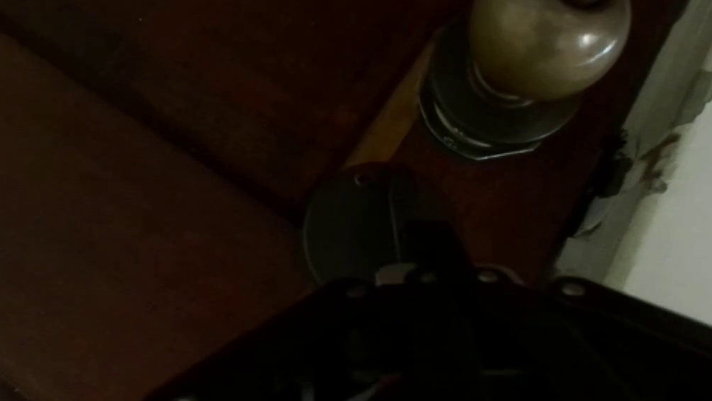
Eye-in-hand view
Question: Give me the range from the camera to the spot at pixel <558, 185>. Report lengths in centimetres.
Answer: Around 23.0 centimetres.

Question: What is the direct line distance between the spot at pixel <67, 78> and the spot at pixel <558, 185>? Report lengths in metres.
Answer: Best guess: 0.216 metres.

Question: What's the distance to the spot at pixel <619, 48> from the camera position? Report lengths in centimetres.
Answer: The depth is 17.5 centimetres.

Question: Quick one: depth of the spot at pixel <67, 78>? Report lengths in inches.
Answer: Looks like 8.5 inches.

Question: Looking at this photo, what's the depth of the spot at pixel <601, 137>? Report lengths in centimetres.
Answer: The depth is 24.4 centimetres.

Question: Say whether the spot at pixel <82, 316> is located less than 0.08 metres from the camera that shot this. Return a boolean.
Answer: False

